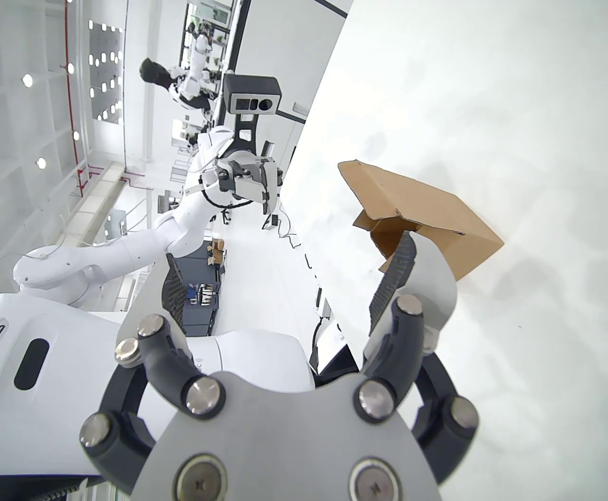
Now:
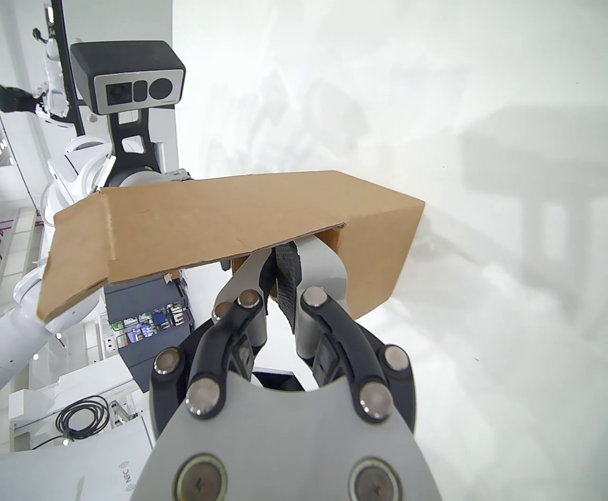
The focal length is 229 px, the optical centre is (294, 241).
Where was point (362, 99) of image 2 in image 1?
[478, 148]
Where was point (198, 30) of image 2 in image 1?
[352, 71]
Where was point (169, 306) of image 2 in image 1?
[202, 286]
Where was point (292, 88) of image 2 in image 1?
[425, 129]
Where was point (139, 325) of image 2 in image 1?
hidden
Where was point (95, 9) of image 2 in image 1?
[266, 30]
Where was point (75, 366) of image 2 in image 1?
[104, 309]
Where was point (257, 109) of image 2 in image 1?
[389, 137]
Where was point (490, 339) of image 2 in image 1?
[532, 309]
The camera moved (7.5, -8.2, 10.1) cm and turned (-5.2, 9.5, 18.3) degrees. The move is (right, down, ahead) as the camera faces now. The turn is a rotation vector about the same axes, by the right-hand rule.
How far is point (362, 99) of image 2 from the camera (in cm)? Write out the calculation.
Same point in image 1: (478, 148)
Lens distortion: too large to triangulate
Estimated depth ≈ 16.1 cm
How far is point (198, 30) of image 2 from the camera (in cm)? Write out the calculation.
Same point in image 1: (352, 71)
Lens distortion: too large to triangulate
Estimated depth ≈ 34.4 cm
